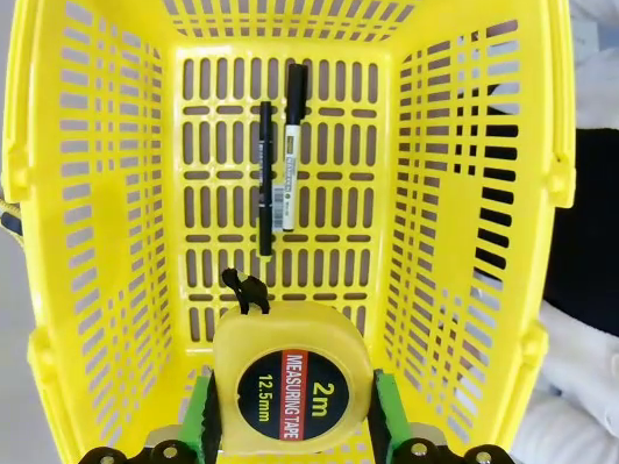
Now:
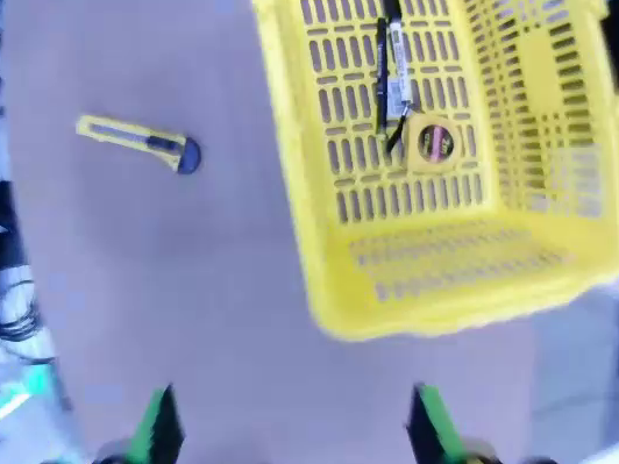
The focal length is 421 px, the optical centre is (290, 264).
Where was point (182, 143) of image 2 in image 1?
hidden
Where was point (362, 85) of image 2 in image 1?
[238, 187]
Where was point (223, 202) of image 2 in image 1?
hidden
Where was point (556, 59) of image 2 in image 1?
[480, 233]
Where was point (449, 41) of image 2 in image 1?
[367, 138]
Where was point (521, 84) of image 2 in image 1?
[432, 234]
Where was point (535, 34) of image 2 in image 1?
[465, 181]
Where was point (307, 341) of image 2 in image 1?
hidden
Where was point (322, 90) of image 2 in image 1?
[189, 187]
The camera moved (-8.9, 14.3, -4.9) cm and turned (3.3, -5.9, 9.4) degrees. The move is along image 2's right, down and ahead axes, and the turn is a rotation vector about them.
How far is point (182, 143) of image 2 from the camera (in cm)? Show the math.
In image 1: hidden, so can't triangulate
Estimated depth ~ 40.3 cm
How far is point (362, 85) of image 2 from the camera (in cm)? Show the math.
In image 1: (238, 187)
Lens distortion: too large to triangulate
Estimated depth ~ 40.0 cm
